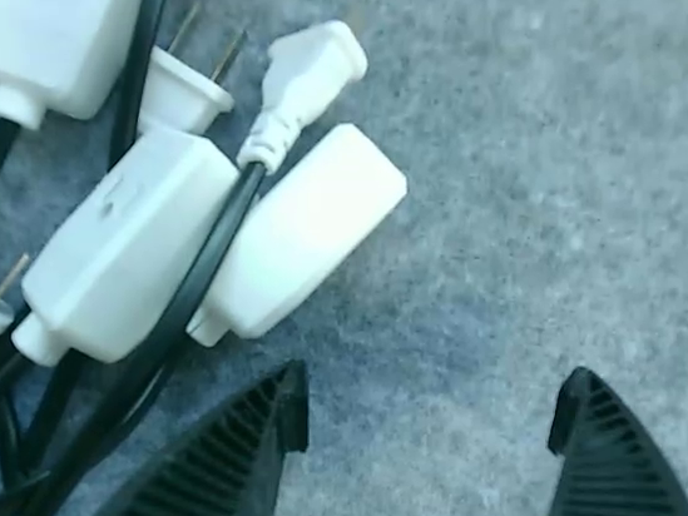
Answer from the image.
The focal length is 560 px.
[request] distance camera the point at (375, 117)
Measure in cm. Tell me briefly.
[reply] The point at (375, 117) sits 14.7 cm from the camera.
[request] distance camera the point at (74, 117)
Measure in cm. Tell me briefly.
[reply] The point at (74, 117) sits 14.1 cm from the camera.
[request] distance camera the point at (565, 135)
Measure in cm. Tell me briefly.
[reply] The point at (565, 135) sits 14.8 cm from the camera.
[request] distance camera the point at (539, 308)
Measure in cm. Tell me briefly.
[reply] The point at (539, 308) sits 14.1 cm from the camera.
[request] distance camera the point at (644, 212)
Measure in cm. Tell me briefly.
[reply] The point at (644, 212) sits 14.6 cm from the camera.
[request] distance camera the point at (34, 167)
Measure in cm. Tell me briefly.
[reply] The point at (34, 167) sits 14.2 cm from the camera.
